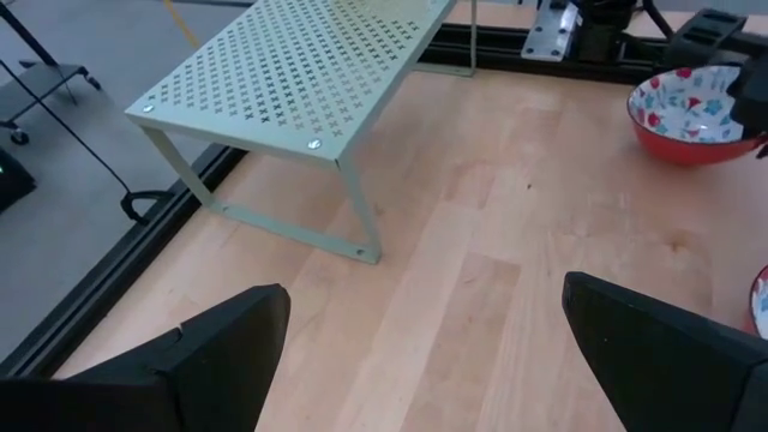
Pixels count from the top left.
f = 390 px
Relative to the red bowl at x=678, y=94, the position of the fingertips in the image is lower.
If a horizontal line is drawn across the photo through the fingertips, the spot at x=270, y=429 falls below it.
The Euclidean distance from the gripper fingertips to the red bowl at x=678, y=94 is 40.0cm.
